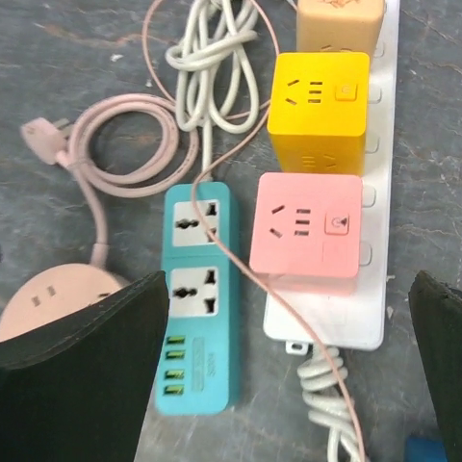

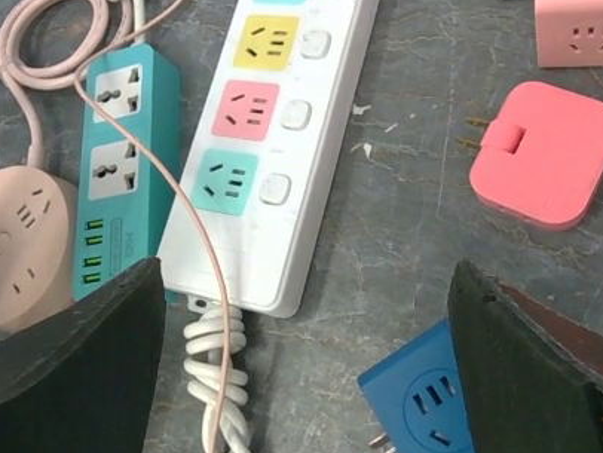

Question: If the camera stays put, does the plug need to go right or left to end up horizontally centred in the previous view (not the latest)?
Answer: right

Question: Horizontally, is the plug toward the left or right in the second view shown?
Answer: right

